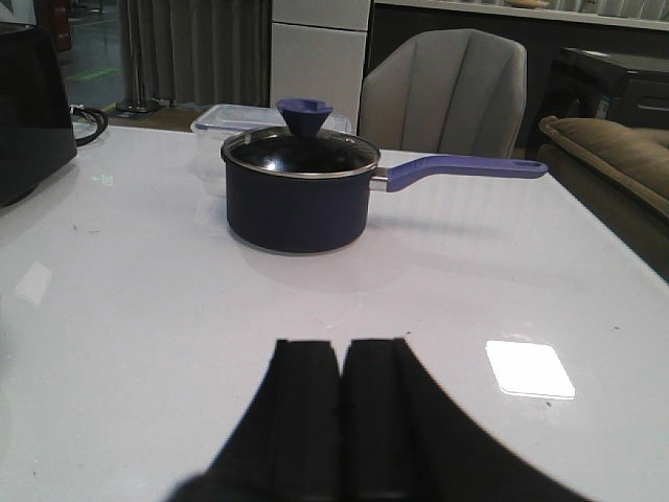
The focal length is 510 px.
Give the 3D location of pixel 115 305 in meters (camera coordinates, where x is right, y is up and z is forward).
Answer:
(-0.180, -0.056, 0.432)

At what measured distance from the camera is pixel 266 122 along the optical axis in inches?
27.46

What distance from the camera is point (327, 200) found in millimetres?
509

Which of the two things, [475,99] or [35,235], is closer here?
[35,235]

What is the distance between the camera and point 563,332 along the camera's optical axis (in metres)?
0.452

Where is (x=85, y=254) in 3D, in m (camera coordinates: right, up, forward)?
(-0.238, -0.015, 0.502)

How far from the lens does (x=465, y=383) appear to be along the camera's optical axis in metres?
0.382

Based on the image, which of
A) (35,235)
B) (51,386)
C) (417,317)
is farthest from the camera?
(35,235)

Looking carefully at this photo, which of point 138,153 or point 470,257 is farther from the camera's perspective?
point 138,153

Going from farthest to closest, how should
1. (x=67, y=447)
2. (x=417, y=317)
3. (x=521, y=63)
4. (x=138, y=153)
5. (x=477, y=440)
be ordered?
(x=521, y=63), (x=138, y=153), (x=417, y=317), (x=67, y=447), (x=477, y=440)

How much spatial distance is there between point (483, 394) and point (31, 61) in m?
0.587

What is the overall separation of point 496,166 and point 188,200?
14.39 inches

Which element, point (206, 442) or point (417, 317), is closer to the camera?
point (206, 442)

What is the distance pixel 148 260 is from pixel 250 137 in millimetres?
170

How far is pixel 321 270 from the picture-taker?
51.3 cm

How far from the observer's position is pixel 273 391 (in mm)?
97

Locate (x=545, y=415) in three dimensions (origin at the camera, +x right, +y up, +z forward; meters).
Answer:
(0.148, -0.122, 0.359)

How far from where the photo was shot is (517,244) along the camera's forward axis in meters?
0.605

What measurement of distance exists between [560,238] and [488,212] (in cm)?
9.5

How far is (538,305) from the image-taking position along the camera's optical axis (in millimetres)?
488

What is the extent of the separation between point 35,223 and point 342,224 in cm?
32.8

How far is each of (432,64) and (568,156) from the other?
0.491 metres

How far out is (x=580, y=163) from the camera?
147.3 cm
